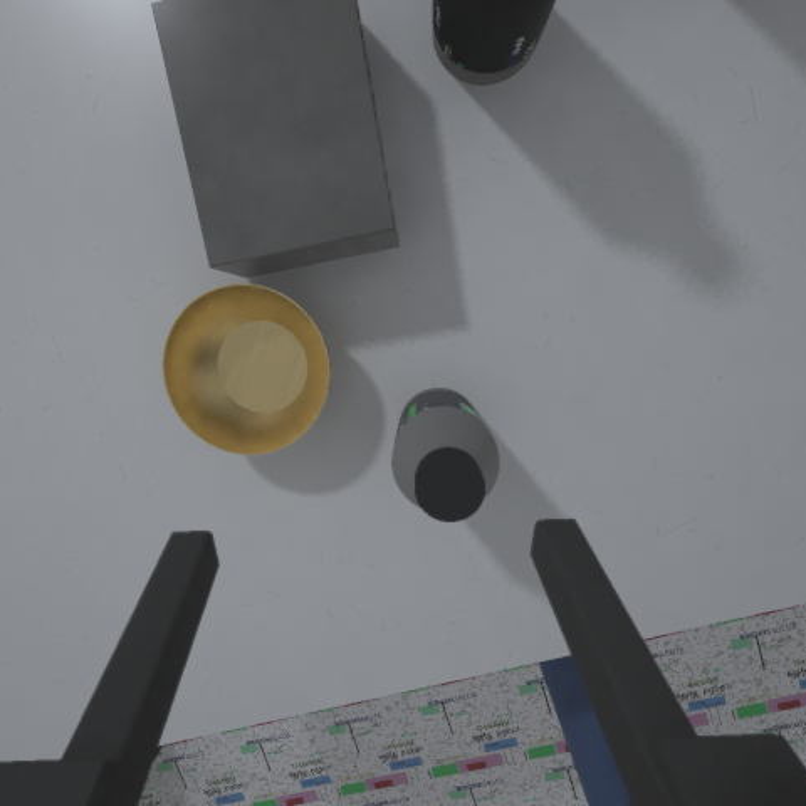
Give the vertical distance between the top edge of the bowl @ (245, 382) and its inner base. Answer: 3.3 cm.
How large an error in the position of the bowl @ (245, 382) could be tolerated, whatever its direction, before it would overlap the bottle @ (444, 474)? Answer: 4.7 cm.
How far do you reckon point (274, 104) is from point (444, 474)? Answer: 20.9 cm.
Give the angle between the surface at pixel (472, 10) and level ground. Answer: 90 deg.
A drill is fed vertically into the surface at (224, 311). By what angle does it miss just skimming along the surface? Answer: 39 deg.
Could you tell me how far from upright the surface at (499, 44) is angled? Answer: 0 deg.
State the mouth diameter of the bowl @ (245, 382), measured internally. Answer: 10.3 cm.
